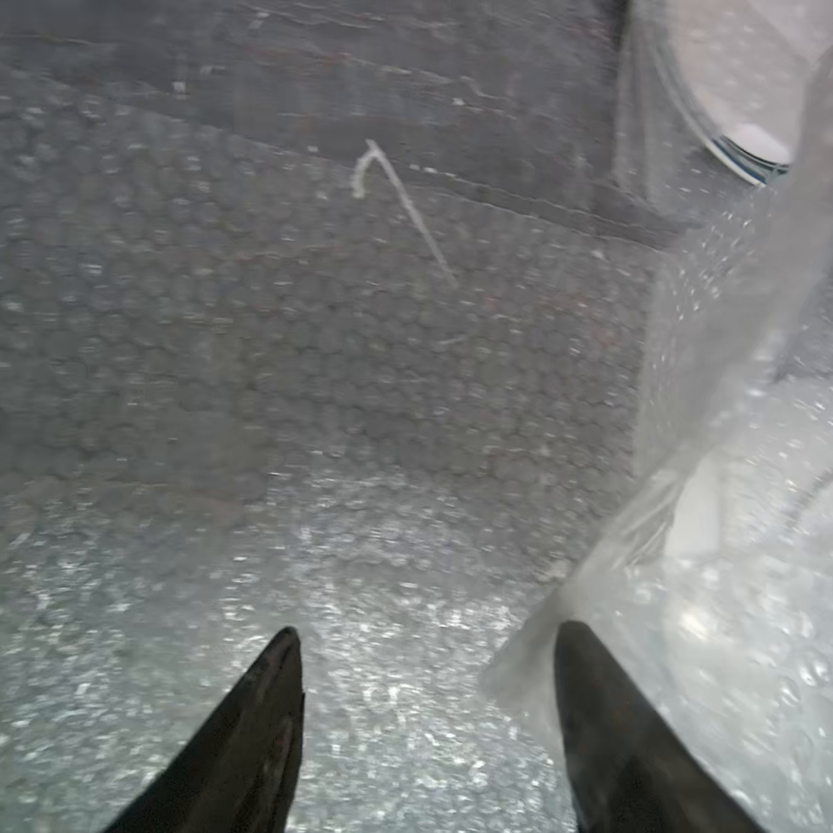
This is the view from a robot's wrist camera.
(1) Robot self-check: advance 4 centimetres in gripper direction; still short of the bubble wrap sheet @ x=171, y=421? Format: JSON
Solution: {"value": true}
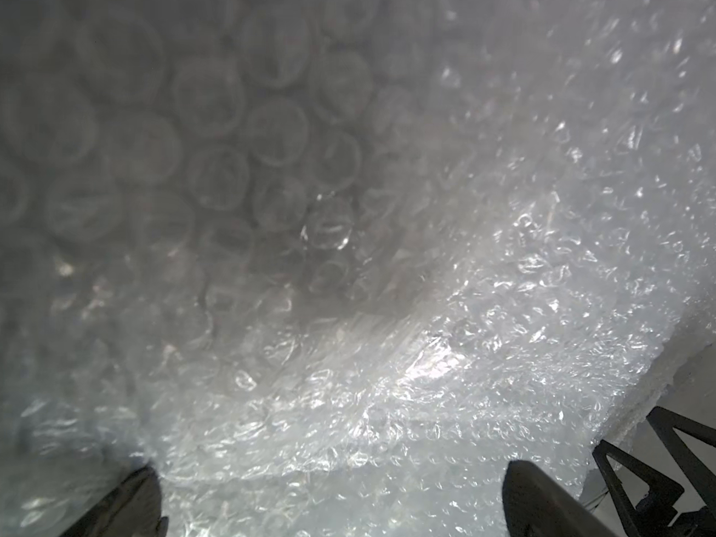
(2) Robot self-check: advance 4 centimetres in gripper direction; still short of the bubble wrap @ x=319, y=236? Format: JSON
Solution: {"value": false}
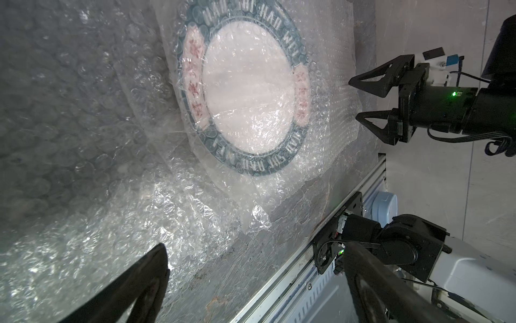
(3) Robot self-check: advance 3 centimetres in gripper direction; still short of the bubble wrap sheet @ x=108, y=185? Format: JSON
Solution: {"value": true}
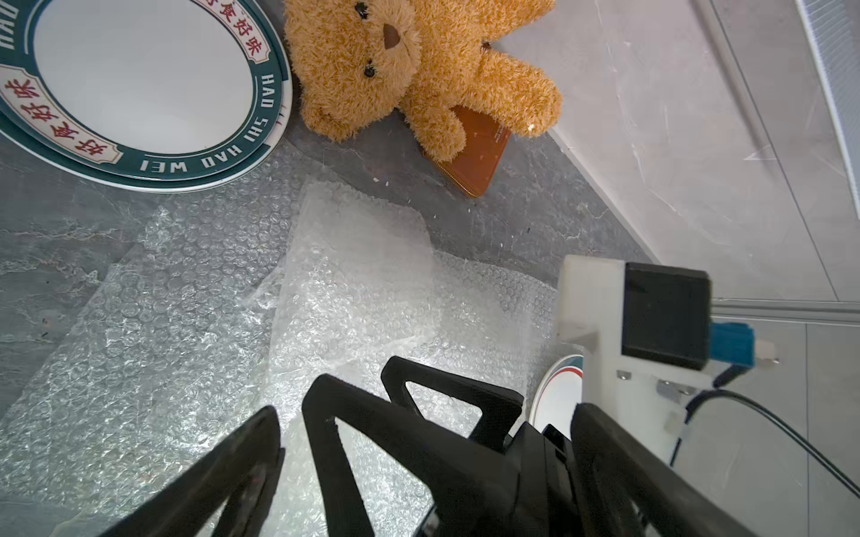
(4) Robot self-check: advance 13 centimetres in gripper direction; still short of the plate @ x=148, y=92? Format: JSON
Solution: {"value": true}
